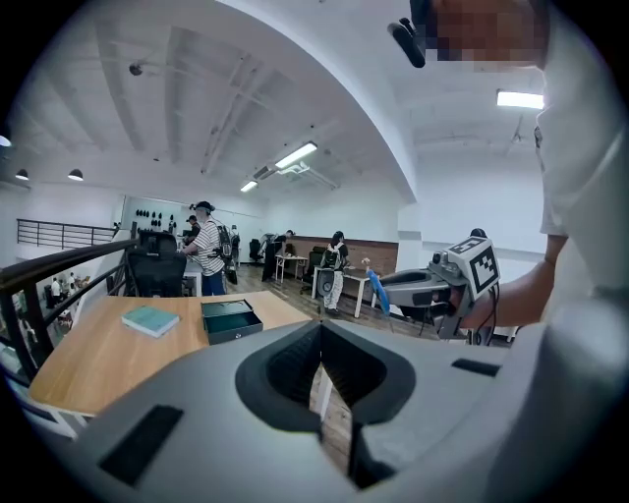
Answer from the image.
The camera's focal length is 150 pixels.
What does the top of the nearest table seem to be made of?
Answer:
Wood or wood-look laminate
What's the distance from my viewpoint to the box @ x=232, y=318? (Unit: m)
Answer:
~0.62 m
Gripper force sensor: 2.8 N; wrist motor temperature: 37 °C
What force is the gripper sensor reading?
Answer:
2.8 N
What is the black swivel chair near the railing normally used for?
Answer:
Sitting on
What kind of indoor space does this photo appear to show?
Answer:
An open workspace or office
